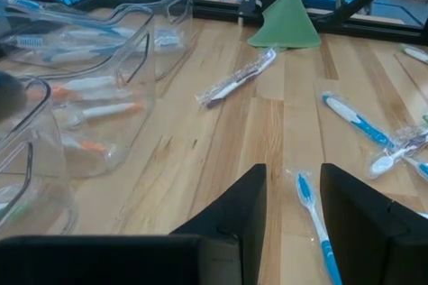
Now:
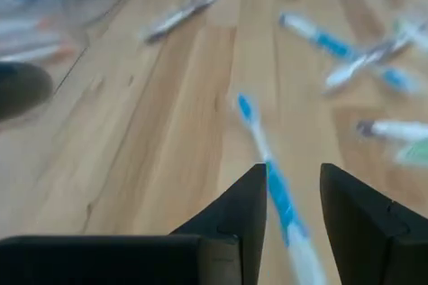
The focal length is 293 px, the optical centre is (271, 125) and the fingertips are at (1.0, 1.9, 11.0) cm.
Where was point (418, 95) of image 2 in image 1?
out of view
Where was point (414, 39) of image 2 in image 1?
out of view
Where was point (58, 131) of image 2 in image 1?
[133, 187]
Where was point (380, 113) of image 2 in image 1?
[418, 205]
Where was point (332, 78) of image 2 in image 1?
[375, 166]
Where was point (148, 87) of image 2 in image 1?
[210, 153]
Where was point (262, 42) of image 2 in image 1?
[308, 119]
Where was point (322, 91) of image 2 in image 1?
[367, 175]
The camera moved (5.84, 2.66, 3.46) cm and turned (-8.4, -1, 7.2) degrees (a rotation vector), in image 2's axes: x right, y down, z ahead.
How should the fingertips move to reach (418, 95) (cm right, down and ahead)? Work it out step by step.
In image 1: out of view, so can't triangulate
Depth: about 26.2 cm
Right of the camera: about 13.3 cm
Down from the camera: about -2.7 cm
Offset = (right, down, depth) - fingertips = (13.3, -2.7, 26.2) - (1.0, 1.9, 11.0) = (12.3, -4.6, 15.2) cm
If I closed now, would that point be between the fingertips? no
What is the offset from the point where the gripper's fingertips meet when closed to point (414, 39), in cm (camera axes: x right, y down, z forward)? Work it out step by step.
In image 1: out of view, so can't triangulate
Depth: about 30.5 cm
Right of the camera: about 15.1 cm
Down from the camera: about -9.0 cm
Offset = (right, down, depth) - fingertips = (15.1, -9.0, 30.5) - (1.0, 1.9, 11.0) = (14.1, -10.9, 19.5) cm
If I closed now, would that point be between the fingertips? no
